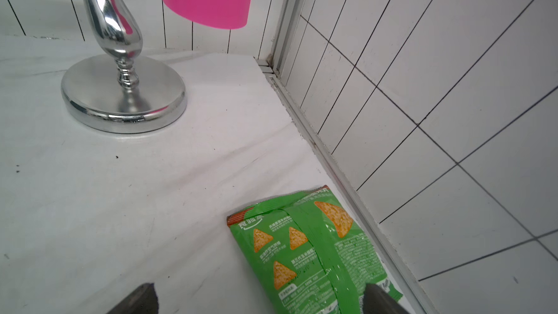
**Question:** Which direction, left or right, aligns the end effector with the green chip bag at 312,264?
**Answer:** right

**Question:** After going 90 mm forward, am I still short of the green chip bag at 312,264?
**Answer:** no

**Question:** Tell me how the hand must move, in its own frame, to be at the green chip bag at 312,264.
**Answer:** right by 44 mm, down by 59 mm, forward by 70 mm

